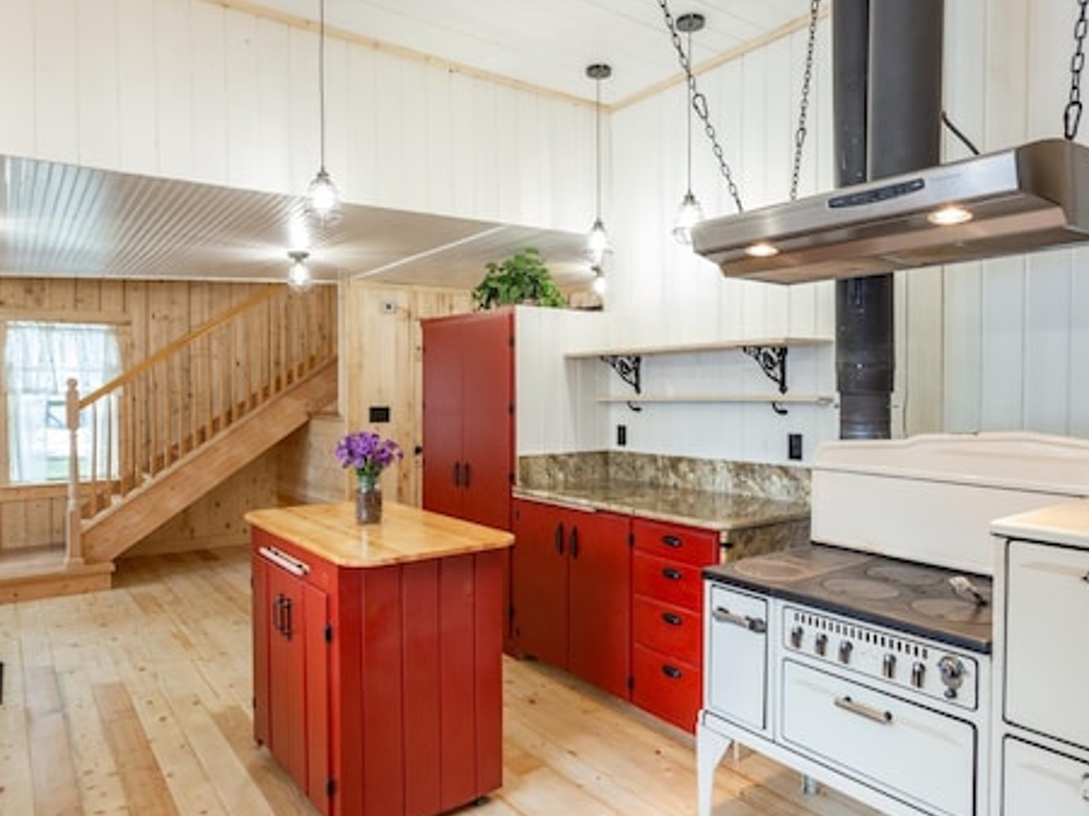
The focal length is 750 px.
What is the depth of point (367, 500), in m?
2.883
